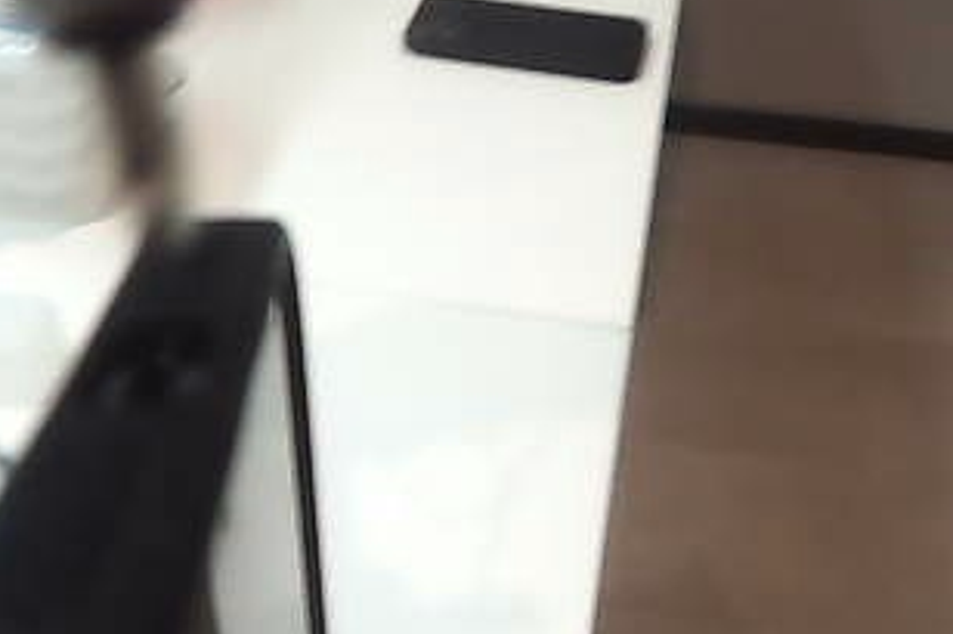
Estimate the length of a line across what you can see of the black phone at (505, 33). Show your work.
True size ~ 16.4 cm
Edge pixels: (410, 21), (641, 52)
Size in the image = sqrt((641 - 410)**2 + (52 - 21)**2) = 233 px
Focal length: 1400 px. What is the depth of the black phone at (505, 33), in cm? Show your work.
Depth = focal length * true size / size in the image = 1400 * 16.4 / 233 = 98.5 cm
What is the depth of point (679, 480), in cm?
178.8
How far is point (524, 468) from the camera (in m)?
0.673
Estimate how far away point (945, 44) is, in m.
2.260
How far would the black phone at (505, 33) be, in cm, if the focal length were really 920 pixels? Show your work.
Depth = focal length * true size / size in the image = 920 * 16.4 / 233 = 64.8 cm
